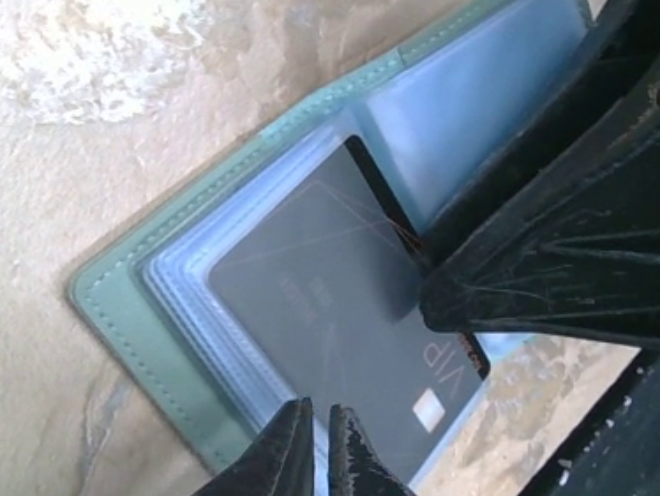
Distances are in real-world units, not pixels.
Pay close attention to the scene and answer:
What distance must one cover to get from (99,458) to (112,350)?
0.024m

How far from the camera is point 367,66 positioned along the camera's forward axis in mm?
181

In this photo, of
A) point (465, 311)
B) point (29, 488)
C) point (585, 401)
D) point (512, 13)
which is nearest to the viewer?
point (29, 488)

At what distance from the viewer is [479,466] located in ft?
0.736

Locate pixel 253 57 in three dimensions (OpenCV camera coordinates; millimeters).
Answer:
(-18, -45, 169)

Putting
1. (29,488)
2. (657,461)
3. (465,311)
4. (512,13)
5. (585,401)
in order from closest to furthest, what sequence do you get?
(29,488), (465,311), (512,13), (585,401), (657,461)

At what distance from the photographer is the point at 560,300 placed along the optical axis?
16.0cm

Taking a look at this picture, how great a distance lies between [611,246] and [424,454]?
82 millimetres

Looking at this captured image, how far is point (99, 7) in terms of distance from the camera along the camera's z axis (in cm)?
14.8

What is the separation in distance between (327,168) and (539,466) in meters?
0.145

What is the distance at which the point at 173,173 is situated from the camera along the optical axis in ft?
0.519

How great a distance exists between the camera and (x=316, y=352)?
0.560 feet

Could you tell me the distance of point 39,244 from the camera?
0.142m

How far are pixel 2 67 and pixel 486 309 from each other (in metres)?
0.116

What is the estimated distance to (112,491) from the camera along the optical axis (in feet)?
0.497

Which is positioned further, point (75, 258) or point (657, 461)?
point (657, 461)

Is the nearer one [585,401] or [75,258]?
[75,258]

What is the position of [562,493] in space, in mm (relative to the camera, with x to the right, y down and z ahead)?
(87, 92, 248)

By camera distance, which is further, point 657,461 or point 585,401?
point 657,461

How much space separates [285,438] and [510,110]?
0.128 meters

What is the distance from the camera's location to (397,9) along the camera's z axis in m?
0.195

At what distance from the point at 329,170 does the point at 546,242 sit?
2.19 inches

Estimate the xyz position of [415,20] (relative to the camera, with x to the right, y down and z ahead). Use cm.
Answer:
(2.4, -6.4, 19.9)
